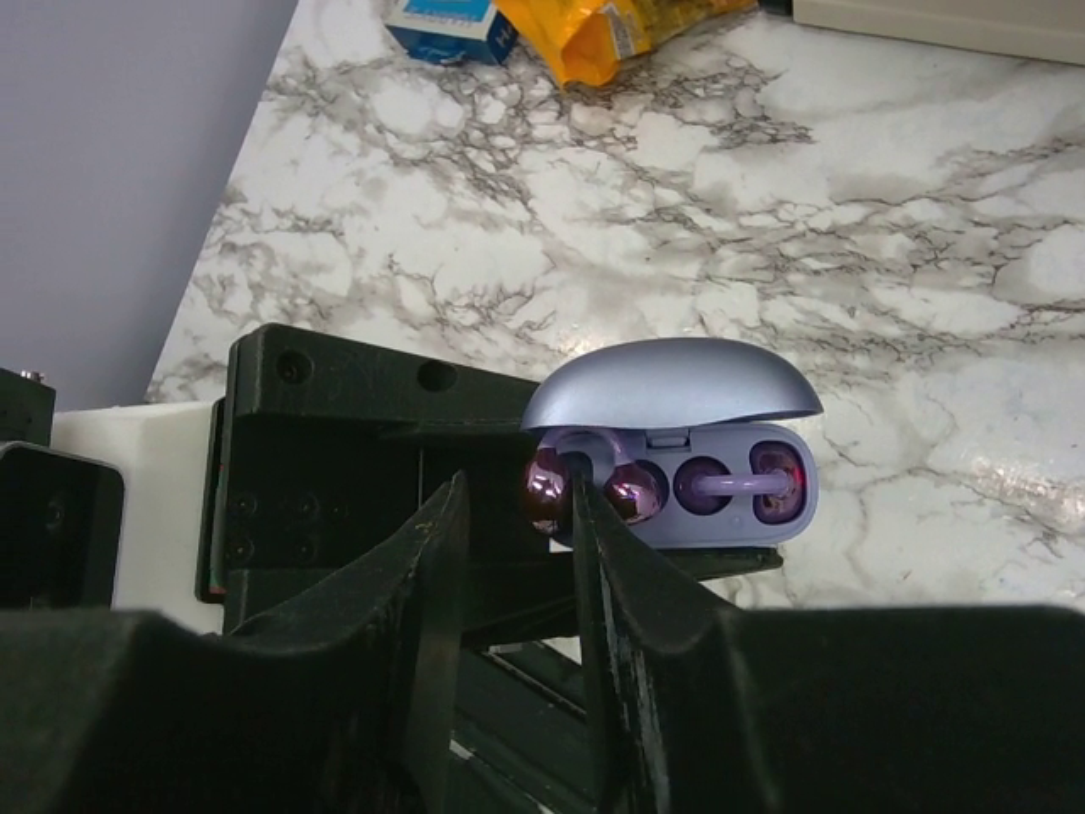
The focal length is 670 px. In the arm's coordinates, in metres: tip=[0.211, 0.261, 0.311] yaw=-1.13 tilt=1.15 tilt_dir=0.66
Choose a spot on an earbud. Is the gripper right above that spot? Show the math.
Earbud: at (634, 492)
Going straight down, the gripper lands at: (524, 499)
Gap right in the image ≈ 0.025 m
Gap up in the image ≈ 0.001 m
Image right, in the arm's axes = (cos(yaw), sin(yaw)) = (cos(-1.13), sin(-1.13)) = (0.427, -0.904)
Image up, in the arm's axes = (-sin(yaw), cos(yaw)) = (0.904, 0.427)
Move = gap right × image right + gap up × image up = 0.025 × (0.427, -0.904) + 0.001 × (0.904, 0.427) = (0.012, -0.022) m
Target = tip + move = (0.211, 0.261) + (0.012, -0.022) = (0.223, 0.239) m
Distance to move = √(0.012² + (-0.022)²) = 0.025 m
Lined up (within 0.02 m)? 0.025 ≥ 0.02, so no
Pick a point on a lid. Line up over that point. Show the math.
Lid: at (690, 380)
Going straight down, the gripper lands at: (524, 499)
Gap right in the image ≈ 0.041 m
Gap up in the image ≈ 0.019 m
Image right, in the arm's axes = (cos(yaw), sin(yaw)) = (cos(-1.13), sin(-1.13)) = (0.427, -0.904)
Image up, in the arm's axes = (-sin(yaw), cos(yaw)) = (0.904, 0.427)
Move = gap right × image right + gap up × image up = 0.041 × (0.427, -0.904) + 0.019 × (0.904, 0.427) = (0.035, -0.029) m
Target = tip + move = (0.211, 0.261) + (0.035, -0.029) = (0.246, 0.232) m
Distance to move = √(0.035² + (-0.029)²) = 0.045 m
Already lined up (within 0.02 m)? 0.045 ≥ 0.02, so no
